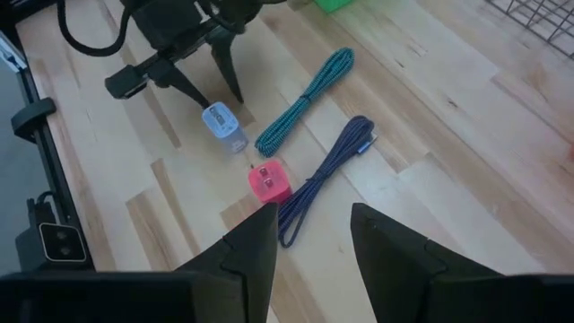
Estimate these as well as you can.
Report the depth value at the spot at pixel <329, 240>. I need it in inches. Format: JSON
=> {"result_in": 11.3}
Determine whether the spot at pixel <207, 181> or the spot at pixel <250, 222> is closer to the camera. Format: JSON
=> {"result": "spot at pixel <250, 222>"}
What's the range from the camera to the spot at pixel <463, 222> (inches)? Format: JSON
=> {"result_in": 10.8}
Which of the spot at pixel <4, 135> or the spot at pixel <542, 93> is the shorter distance from the camera? Format: JSON
=> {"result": "spot at pixel <542, 93>"}
Distance from camera to the spot at pixel <366, 48>: does it exceed 6 in? Format: JSON
=> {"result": true}
